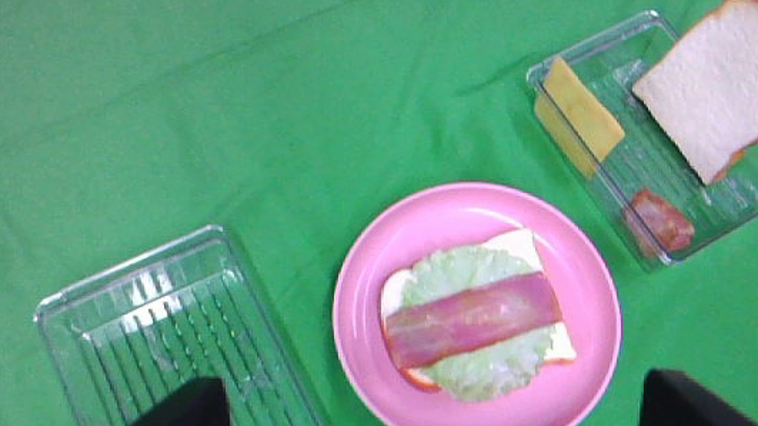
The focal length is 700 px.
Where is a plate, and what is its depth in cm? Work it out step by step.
Location: (453, 215)
Edge pixels: (375, 220), (577, 422)
Size in pixels = √((577 − 375)² + (422 − 220)²) = 286 px
Actual size ≈ 20.5 cm
Depth = focal length × actual size ÷ size in pixels = 700 × 20.5 ÷ 286 = 50.2 cm
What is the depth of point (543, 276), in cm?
52.0
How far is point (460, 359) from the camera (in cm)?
50.3
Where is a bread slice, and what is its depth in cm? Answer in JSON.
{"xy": [731, 82], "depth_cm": 54.6}
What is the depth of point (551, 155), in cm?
59.7
